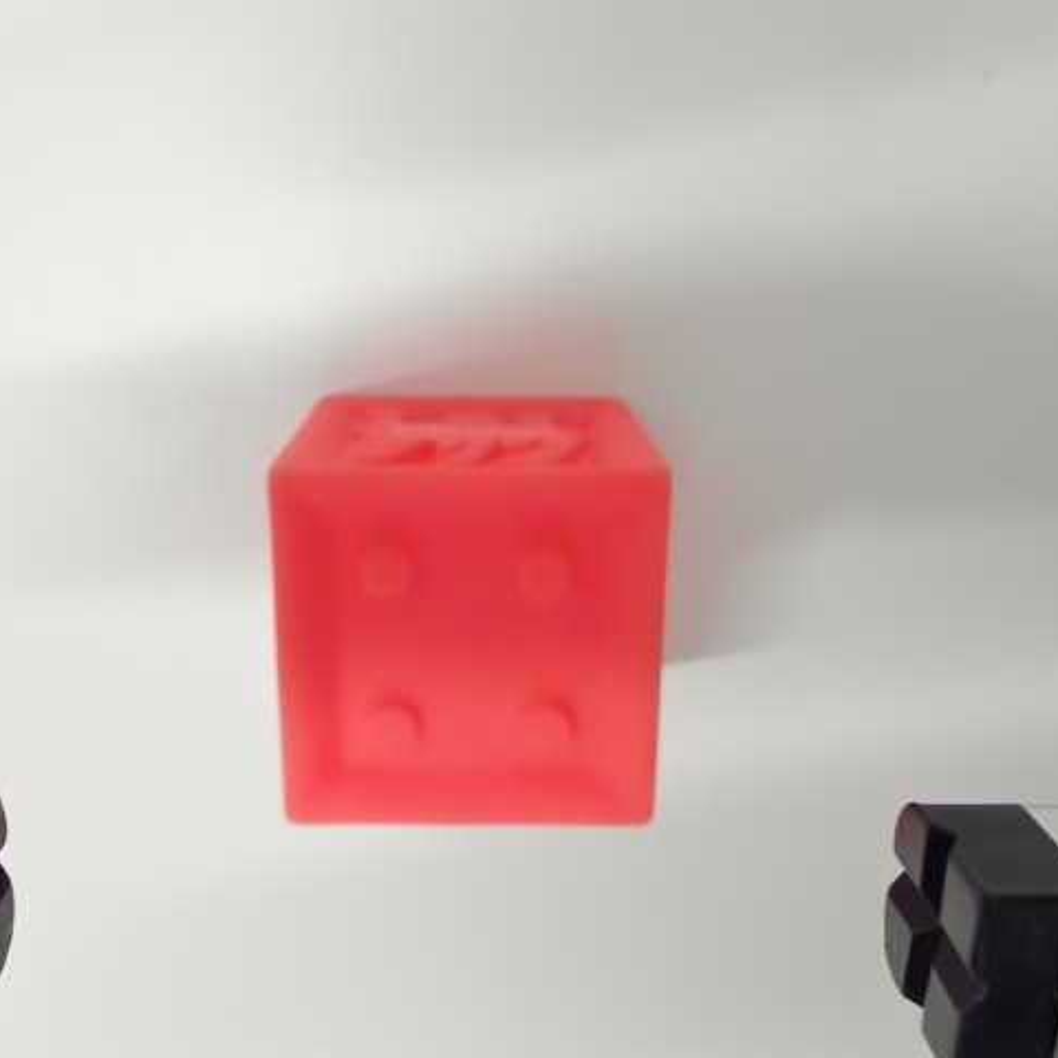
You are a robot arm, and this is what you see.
How wide must the gripper open to fit around the red cube?
Options: 0.097 meters | 0.052 meters | 0.028 meters
0.052 meters

Can you tell how far the red cube is from the camera?
Options: 0.148 meters | 0.051 meters | 0.104 meters | 0.073 meters
0.148 meters

